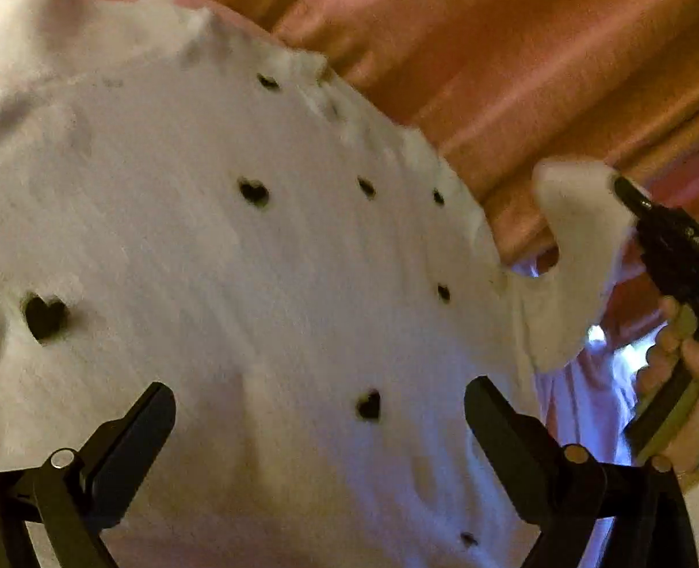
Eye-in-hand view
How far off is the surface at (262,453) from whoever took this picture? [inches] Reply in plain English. Close to 4.6in.
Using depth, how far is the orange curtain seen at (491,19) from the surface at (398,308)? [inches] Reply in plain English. Around 12.4in.
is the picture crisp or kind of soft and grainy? soft and grainy
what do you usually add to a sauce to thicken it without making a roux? a cornstarch slurry
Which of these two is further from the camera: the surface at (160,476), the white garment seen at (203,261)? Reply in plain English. I'd go with the white garment seen at (203,261).
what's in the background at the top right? draped orange-brown fabric
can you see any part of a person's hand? yes, some fingers are visible at the right edge.
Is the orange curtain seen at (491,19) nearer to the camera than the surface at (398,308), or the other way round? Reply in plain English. The surface at (398,308).
